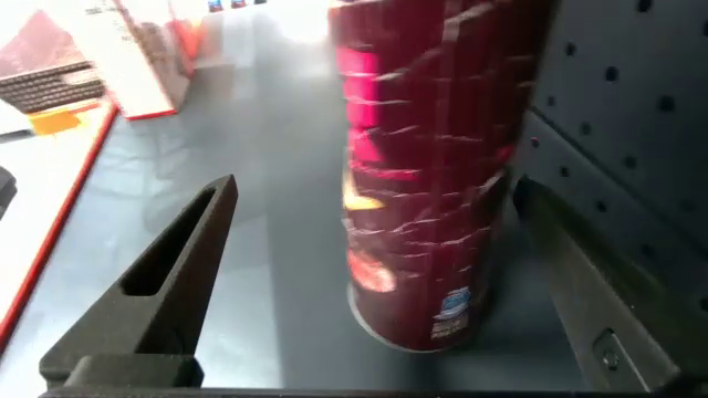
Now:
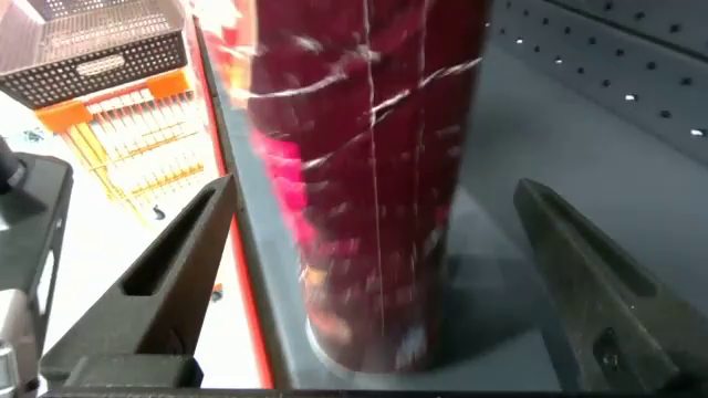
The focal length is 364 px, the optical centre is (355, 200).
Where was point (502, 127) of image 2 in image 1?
hidden
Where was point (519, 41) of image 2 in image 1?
hidden
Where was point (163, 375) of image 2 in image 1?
on the gripper
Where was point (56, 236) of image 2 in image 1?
out of view
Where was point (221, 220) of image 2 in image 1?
on the gripper
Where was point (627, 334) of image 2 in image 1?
on the gripper
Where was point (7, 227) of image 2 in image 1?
out of view
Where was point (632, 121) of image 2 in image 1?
hidden
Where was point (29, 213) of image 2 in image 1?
out of view
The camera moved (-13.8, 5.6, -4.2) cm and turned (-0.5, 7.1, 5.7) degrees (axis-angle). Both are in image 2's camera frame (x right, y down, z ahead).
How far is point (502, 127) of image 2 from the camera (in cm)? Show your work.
Same point in image 1: hidden, so can't triangulate
Depth by eye ≈ 28.8 cm
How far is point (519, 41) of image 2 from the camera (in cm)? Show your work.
Same point in image 1: hidden, so can't triangulate
Depth by eye ≈ 33.8 cm
